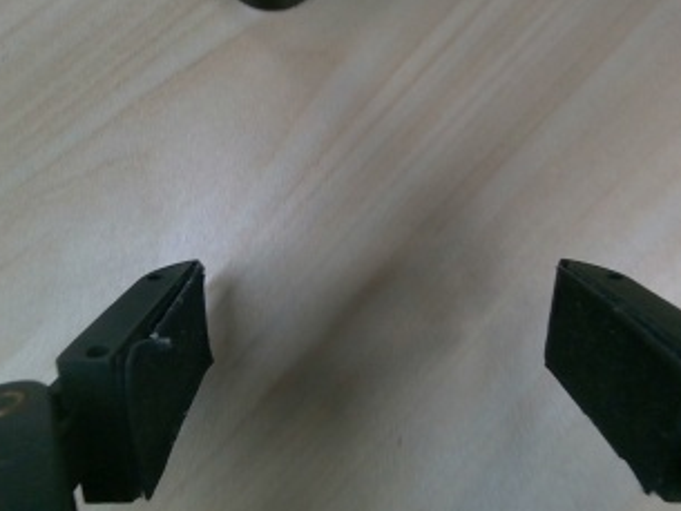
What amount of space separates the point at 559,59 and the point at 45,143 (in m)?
0.13

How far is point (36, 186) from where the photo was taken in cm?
11.2

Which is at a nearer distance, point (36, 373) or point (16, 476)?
point (16, 476)

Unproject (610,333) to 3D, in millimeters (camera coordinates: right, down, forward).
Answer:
(44, 13, 80)

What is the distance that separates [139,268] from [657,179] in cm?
13.7

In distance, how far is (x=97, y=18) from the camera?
11.6 cm

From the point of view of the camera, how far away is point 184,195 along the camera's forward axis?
0.12 metres

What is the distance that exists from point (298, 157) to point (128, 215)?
4.3 centimetres

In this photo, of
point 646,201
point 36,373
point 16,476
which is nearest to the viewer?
point 16,476

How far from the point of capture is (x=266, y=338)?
0.385 feet

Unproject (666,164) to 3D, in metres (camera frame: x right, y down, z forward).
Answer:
(0.088, -0.025, 0.133)

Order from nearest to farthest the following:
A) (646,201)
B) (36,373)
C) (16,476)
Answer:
(16,476) < (36,373) < (646,201)

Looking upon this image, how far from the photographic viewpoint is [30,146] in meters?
0.11

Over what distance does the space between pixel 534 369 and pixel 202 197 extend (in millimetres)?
95

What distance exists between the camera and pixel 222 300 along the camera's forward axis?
0.382ft

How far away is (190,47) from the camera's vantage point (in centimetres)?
11.8

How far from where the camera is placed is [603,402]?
0.08 metres

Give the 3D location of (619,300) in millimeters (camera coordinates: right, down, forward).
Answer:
(46, 7, 80)

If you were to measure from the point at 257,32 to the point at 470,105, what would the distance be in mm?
57

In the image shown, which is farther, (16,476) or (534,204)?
(534,204)

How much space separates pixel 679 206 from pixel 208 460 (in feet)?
0.46

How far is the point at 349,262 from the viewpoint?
0.12 meters

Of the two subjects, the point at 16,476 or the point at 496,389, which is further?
the point at 496,389
